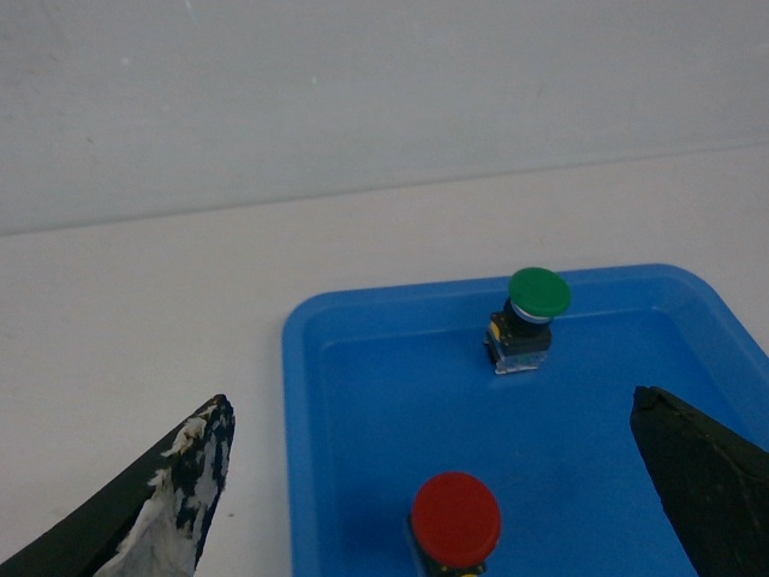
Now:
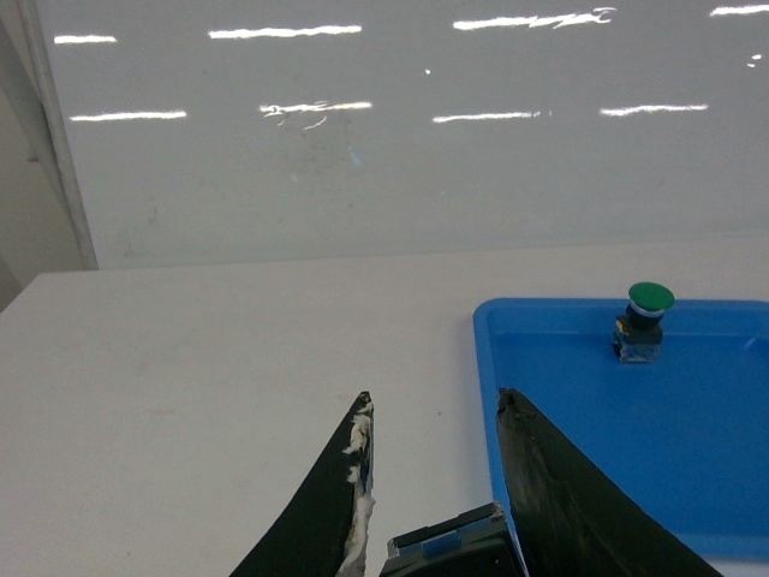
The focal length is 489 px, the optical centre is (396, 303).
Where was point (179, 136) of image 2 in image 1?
out of view
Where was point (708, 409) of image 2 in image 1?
[608, 437]
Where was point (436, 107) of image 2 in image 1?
out of view
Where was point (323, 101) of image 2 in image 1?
out of view
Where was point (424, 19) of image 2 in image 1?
out of view
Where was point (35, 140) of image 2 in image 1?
out of view
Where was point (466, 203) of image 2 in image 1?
[280, 129]
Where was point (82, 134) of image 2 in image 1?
out of view
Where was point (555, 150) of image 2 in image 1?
[403, 46]
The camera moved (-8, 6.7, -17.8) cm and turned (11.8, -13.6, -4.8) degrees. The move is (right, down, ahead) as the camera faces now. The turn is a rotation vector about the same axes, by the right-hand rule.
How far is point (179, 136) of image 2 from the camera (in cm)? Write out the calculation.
Same point in image 1: out of view, so can't triangulate
Estimated depth ~ 60.4 cm
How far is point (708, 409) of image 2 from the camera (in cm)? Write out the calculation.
Same point in image 1: (608, 437)
Lens distortion: small
Corrected for the turn = (608, 437) rotated by (-11.8, 13.6, 4.8) degrees = (775, 614)
Parallax in y = 614 - 409 = 205 px
Pixels from centre = 614 - 303 = 311 px
Depth = (focal length * move down - pixels from centre * move ahead) / parallax = (489 * 6.7 - 311 * (-17.8)) / 205 = (3276.3 - (-5535.8)) / 205 = 8812.1 / 205 = 43.0 cm
